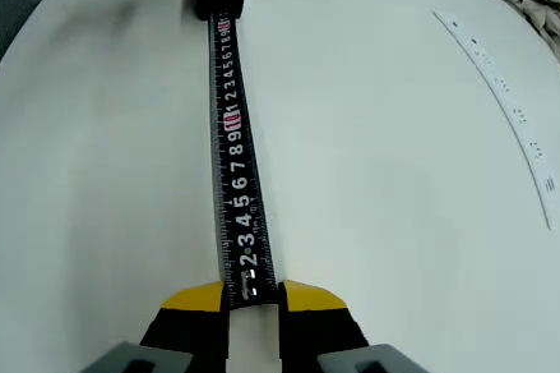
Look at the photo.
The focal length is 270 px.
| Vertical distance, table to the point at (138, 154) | 0.000 m |
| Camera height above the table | 0.142 m |
